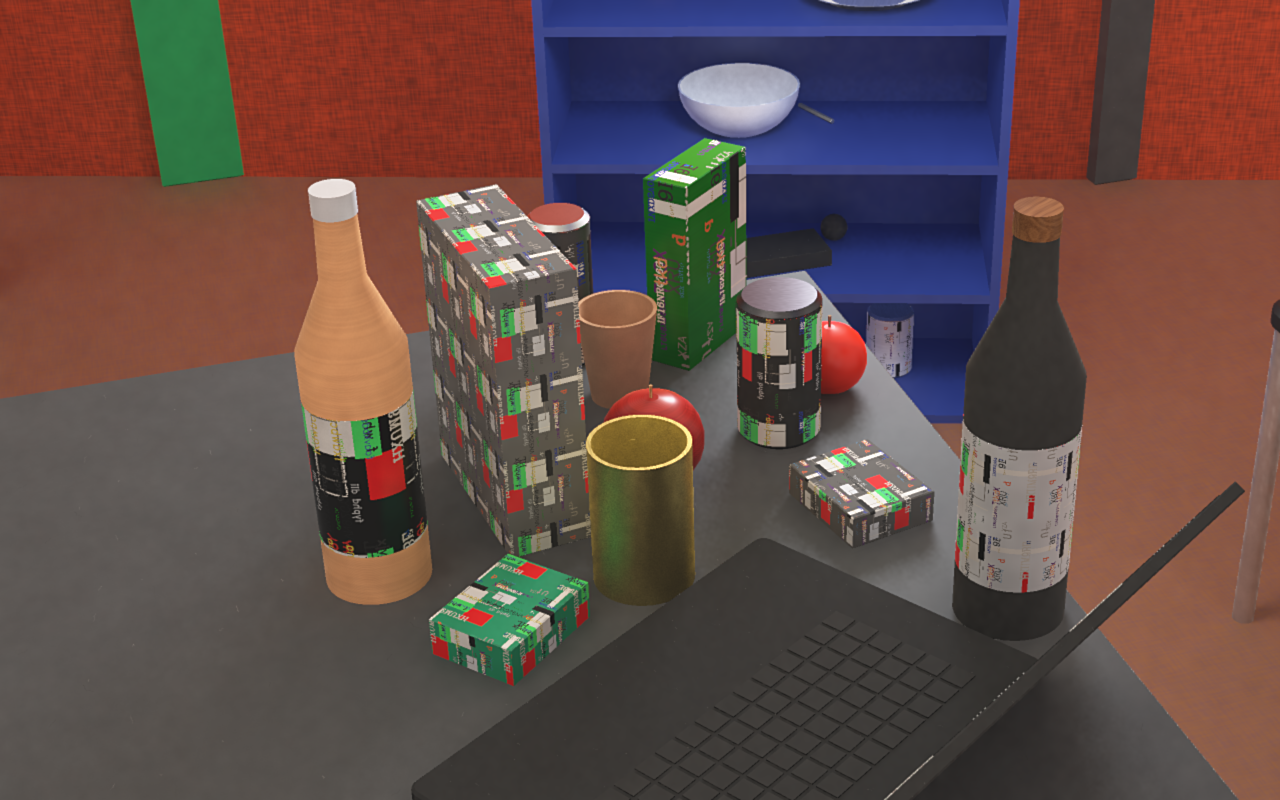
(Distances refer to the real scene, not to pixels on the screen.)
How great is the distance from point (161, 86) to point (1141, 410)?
2010 mm

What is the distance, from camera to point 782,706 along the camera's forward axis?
1218 mm

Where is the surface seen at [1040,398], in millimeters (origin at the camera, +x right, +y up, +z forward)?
(249, 1, 1196)

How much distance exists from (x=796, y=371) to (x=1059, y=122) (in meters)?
2.423

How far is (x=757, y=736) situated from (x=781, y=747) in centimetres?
1.8

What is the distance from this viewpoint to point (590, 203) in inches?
123.86

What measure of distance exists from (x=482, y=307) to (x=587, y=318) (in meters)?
0.273

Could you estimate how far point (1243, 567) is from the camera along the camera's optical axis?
250.1 centimetres

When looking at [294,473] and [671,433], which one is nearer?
[671,433]

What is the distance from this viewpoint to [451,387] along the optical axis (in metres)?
1.439

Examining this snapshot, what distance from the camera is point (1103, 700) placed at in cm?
123.3

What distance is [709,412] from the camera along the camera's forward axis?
61.55 inches

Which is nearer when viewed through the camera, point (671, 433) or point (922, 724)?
point (922, 724)

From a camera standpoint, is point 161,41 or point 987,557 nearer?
point 987,557

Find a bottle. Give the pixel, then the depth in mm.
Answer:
(1020, 446), 1213 mm

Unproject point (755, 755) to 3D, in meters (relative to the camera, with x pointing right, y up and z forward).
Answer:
(0.071, -0.218, 1.180)

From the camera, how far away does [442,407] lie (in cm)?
148.0

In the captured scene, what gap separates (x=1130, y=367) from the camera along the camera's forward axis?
123.55 inches
